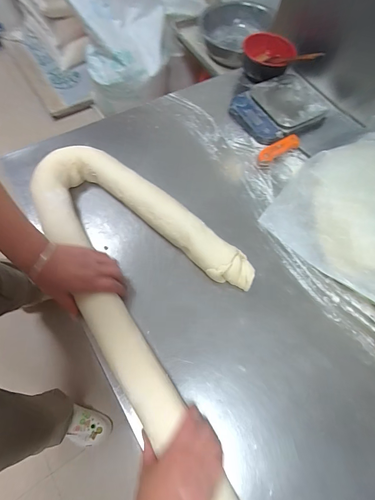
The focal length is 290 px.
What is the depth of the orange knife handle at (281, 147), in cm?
63.5
